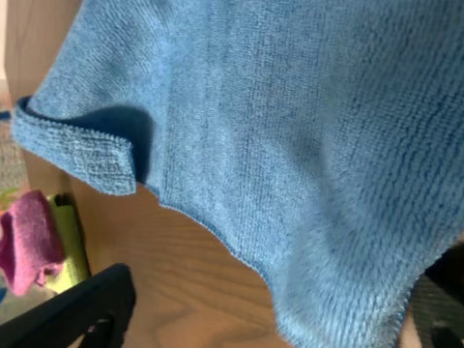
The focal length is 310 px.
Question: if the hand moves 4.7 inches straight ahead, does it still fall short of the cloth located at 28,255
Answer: Yep.

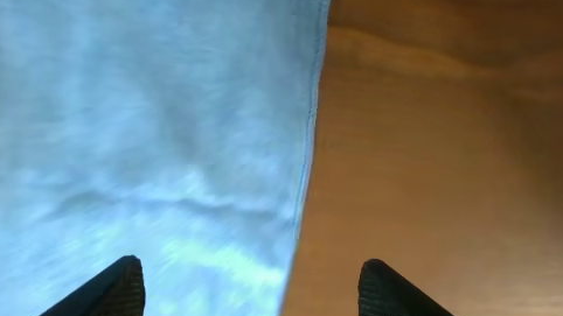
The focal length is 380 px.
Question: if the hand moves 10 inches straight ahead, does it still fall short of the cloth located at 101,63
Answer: Nope.

